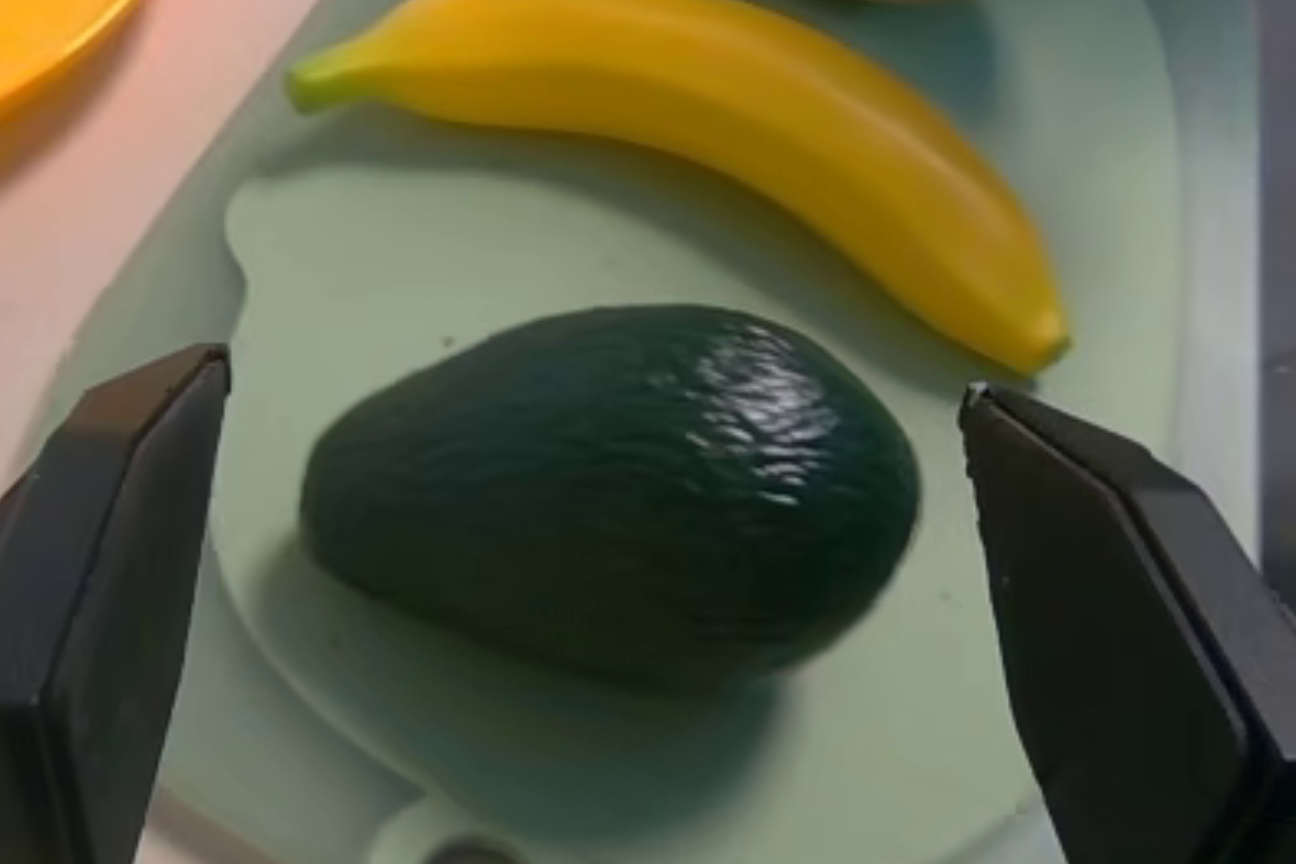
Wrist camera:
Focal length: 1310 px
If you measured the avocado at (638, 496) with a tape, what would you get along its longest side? About 0.078 meters
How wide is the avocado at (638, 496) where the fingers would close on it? About 0.052 meters
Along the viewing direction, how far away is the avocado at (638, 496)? About 0.168 meters
